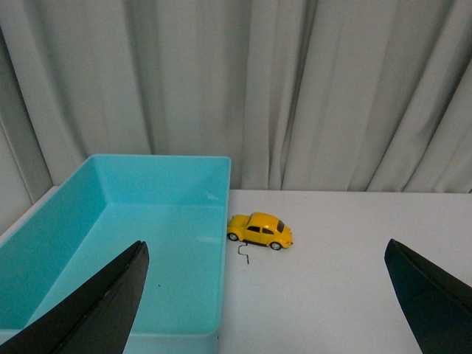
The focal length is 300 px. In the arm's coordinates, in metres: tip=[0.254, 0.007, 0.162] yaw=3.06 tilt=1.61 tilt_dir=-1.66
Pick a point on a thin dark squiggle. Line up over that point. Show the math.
Thin dark squiggle: pixel (245, 254)
Where the gripper would land: below the image
Offset right in the image ≈ 0.016 m
Offset up in the image ≈ 0.271 m
Image right, in the arm's axes = (cos(yaw), sin(yaw)) = (cos(3.06), sin(3.06)) = (-0.997, 0.082)
Image up, in the arm's axes = (-sin(yaw), cos(yaw)) = (-0.082, -0.997)
Move = offset right * image right + offset up * image up = 0.016 * (-0.997, 0.082) + 0.271 * (-0.082, -0.997) = (-0.038, -0.269) m
Goal = tip + move = (0.254, 0.007) + (-0.038, -0.269) = (0.216, -0.262) m
Length of the move = sqrt((-0.038)^2 + (-0.269)^2) = 0.272 m
Lined up already (within 0.02 m)? 0.272 >= 0.02, so no
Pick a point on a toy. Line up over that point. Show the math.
Toy: pixel (260, 230)
Where the gripper would land: below the image
Offset right in the image ≈ 0.039 m
Offset up in the image ≈ 0.290 m
Image right, in the arm's axes = (cos(yaw), sin(yaw)) = (cos(3.06), sin(3.06)) = (-0.997, 0.082)
Image up, in the arm's axes = (-sin(yaw), cos(yaw)) = (-0.082, -0.997)
Move = offset right * image right + offset up * image up = 0.039 * (-0.997, 0.082) + 0.290 * (-0.082, -0.997) = (-0.063, -0.286) m
Goal = tip + move = (0.254, 0.007) + (-0.063, -0.286) = (0.191, -0.279) m
Length of the move = sqrt((-0.063)^2 + (-0.286)^2) = 0.293 m
Lined up already (within 0.02 m)? 0.293 >= 0.02, so no
